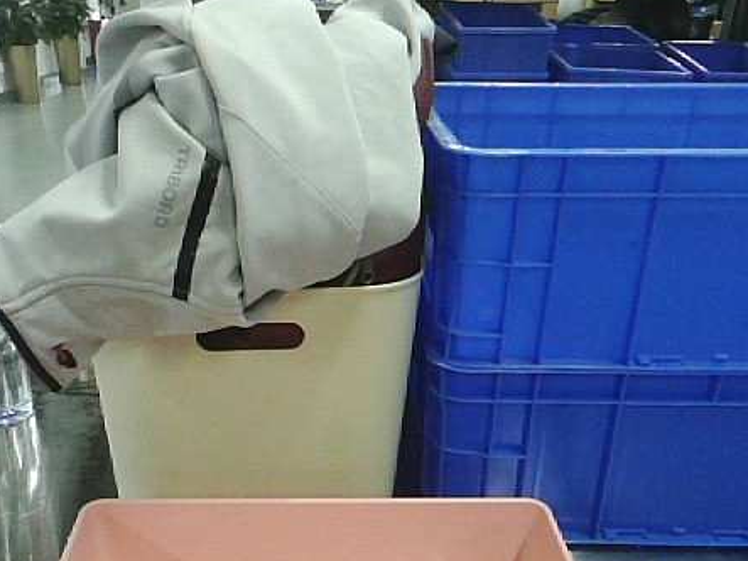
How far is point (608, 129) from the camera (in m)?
0.84
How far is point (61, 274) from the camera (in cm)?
48.0
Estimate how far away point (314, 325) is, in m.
0.59
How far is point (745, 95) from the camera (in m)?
0.81
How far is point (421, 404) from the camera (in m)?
0.70
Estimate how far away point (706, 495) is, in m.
0.67
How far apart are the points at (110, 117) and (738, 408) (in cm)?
49.9
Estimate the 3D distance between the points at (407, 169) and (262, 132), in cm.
10.4
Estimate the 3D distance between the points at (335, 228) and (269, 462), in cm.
21.8
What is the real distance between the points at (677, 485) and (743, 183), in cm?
24.3
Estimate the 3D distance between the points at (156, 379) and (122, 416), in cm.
4.6
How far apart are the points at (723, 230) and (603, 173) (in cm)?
9.6
